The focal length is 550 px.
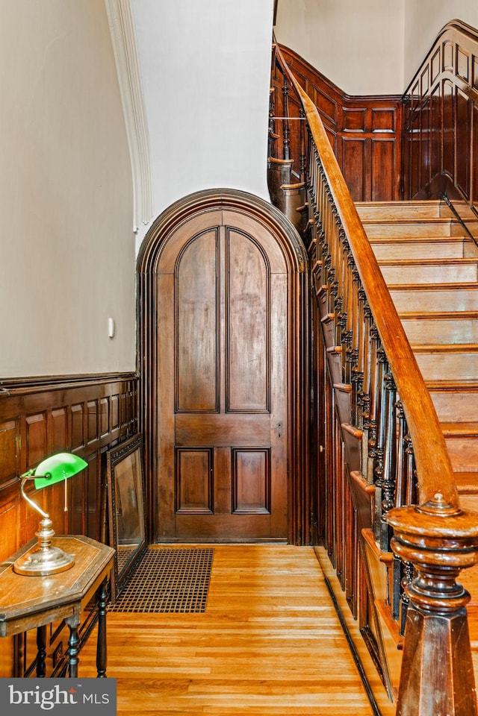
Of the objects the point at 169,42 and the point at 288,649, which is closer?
the point at 288,649

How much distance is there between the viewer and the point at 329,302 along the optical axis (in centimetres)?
297

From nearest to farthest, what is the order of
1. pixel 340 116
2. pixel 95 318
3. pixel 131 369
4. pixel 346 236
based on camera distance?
pixel 346 236 → pixel 95 318 → pixel 131 369 → pixel 340 116

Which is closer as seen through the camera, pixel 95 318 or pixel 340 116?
pixel 95 318

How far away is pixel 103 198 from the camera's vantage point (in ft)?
10.1

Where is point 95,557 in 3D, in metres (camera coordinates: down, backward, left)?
(0.64, -1.78, 0.46)

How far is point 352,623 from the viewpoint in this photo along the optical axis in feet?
8.89

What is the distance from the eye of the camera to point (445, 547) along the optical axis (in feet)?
3.22

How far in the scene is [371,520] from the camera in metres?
2.02

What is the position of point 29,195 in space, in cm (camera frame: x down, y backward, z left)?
(-59, -201, 76)

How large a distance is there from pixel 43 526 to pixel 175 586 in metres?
1.76

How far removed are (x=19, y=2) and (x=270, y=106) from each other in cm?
230

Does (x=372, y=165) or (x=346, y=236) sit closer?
(x=346, y=236)

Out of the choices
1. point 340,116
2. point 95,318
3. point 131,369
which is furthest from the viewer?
point 340,116

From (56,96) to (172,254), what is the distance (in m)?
1.83

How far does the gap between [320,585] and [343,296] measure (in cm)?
173

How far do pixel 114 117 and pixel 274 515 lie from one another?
288 centimetres

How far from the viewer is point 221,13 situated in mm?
3244

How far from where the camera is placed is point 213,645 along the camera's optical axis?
100 inches

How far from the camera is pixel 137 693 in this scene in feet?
7.18

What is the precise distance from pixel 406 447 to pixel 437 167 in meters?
3.34

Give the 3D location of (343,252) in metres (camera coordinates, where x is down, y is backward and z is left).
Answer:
(-0.49, -2.55, -0.48)

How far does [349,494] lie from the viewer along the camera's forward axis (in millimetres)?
2965
